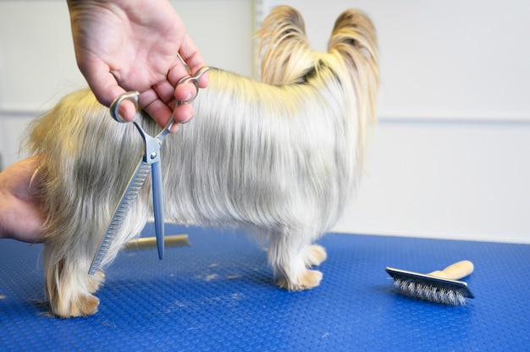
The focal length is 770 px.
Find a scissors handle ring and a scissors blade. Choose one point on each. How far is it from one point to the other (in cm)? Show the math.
Scissors handle ring: at (194, 82), depth: about 62.6 cm
Scissors blade: at (120, 213), depth: about 63.0 cm
Difference across the image: about 12.4 cm
Depth difference = 63.0 - 62.6 = 0.4 cm
Distance = sqrt(difference across the image^2 + depth difference^2) = sqrt(12.4^2 + 0.4^2) = 12.4 cm
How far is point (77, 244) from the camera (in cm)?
66.4
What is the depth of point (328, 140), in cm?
74.0
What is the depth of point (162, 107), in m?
0.648
